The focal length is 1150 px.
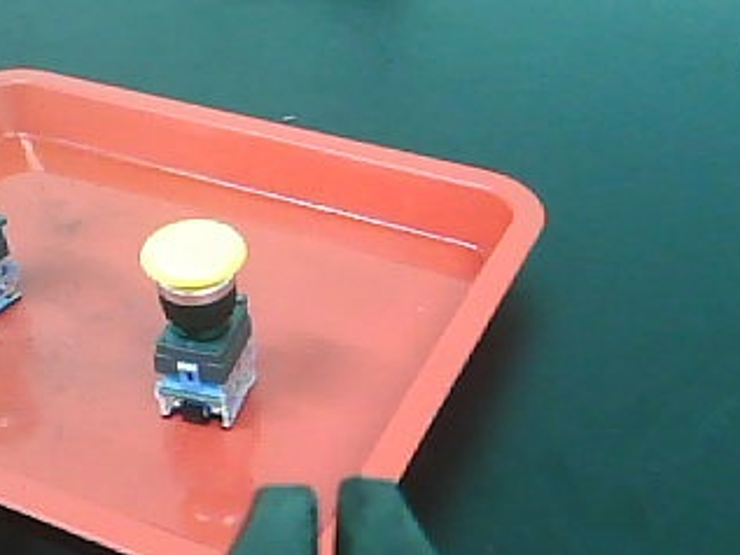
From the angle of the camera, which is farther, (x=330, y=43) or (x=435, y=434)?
(x=330, y=43)

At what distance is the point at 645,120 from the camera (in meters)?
0.65

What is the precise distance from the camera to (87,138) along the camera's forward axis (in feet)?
2.02

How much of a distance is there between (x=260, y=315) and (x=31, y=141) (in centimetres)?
20.3

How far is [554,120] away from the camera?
2.127 ft

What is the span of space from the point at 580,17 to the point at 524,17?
36 mm

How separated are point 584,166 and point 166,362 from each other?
0.27 metres

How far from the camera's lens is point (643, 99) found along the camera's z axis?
0.67 metres

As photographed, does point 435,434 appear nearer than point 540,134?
Yes

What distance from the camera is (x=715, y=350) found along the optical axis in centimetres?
49.3

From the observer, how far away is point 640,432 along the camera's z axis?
45.4 centimetres

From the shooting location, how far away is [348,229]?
55.9cm

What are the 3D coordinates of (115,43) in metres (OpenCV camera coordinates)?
(-0.161, -0.149, 0.730)

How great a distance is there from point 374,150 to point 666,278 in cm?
15.0

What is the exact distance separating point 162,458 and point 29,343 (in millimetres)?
94

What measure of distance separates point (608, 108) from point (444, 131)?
0.312ft

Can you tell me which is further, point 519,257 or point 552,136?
point 552,136

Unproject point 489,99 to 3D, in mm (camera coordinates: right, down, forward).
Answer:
(68, -103, 668)

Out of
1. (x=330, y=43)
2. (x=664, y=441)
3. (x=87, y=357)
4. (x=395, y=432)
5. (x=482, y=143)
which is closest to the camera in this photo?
(x=395, y=432)

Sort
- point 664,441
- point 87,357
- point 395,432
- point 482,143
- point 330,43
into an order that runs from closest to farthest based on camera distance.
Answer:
point 395,432 < point 664,441 < point 87,357 < point 482,143 < point 330,43

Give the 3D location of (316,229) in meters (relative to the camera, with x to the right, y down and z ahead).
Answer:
(-0.026, -0.023, 0.559)

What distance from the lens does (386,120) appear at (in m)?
0.65

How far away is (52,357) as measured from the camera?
484 mm
